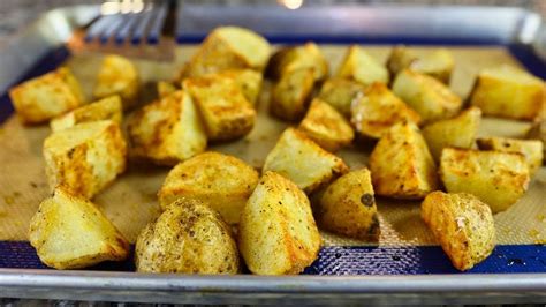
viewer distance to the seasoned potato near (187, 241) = 39.5cm.
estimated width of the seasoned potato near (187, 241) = 4.2cm.
